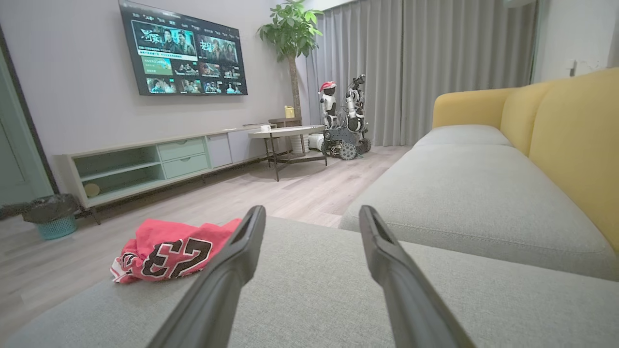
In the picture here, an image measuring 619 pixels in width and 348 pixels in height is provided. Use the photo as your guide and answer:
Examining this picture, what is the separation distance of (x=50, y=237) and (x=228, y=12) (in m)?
2.68

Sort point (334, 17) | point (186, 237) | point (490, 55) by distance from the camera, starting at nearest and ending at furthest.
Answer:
1. point (186, 237)
2. point (490, 55)
3. point (334, 17)

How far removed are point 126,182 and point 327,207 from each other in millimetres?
1651

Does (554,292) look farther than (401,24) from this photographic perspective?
No

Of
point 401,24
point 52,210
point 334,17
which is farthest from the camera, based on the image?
point 334,17

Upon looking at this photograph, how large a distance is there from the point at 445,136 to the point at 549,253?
1471 millimetres

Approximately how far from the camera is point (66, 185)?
1.58m

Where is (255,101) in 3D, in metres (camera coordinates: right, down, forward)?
(-0.715, -1.183, 3.050)

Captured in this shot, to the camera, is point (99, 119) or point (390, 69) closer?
point (99, 119)

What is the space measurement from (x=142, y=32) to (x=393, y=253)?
266.8 centimetres

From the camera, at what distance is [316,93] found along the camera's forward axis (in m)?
4.03

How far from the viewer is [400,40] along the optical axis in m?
3.15

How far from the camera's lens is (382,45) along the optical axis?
328.4cm

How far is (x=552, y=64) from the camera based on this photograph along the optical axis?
6.161 ft

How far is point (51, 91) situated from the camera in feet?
4.91

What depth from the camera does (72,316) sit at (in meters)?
0.32

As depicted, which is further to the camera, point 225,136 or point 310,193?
point 225,136

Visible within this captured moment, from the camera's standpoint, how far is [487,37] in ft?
8.79

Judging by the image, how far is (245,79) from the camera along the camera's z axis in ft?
9.49

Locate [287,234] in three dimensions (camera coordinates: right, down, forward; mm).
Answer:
(-47, 83, 481)

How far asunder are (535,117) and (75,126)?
282.3 centimetres

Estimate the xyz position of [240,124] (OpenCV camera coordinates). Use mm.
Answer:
(-853, -832, 2891)

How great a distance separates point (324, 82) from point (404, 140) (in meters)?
1.60
